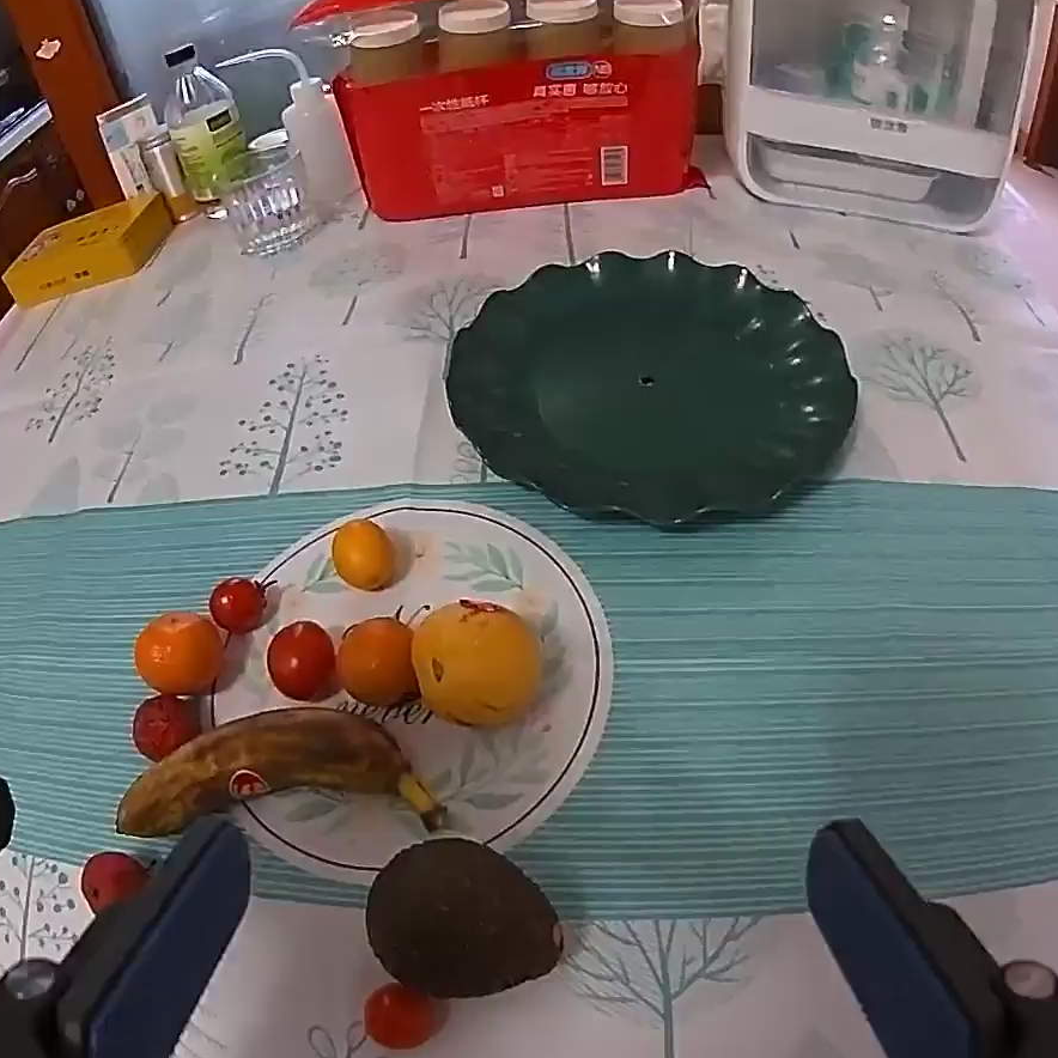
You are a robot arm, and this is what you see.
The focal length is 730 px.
Operator: Looking through the camera, which side of the brown banana does the yellow round fruit at (475, 651) sit on, left or right?
Robot: right
Operator: Reading the image from its left edge, does the yellow round fruit at (475, 651) come later than the brown banana?
Robot: yes
